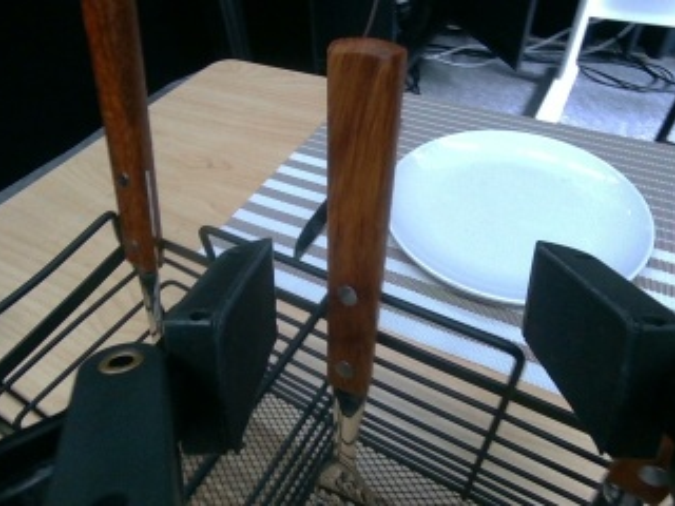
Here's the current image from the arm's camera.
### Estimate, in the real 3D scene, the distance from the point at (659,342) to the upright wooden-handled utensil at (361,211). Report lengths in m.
0.065 meters.

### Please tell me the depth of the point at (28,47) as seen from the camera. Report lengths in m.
1.079 meters.

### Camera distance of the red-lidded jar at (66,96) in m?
I can't answer that: there isn't a red-lidded jar in the photo.

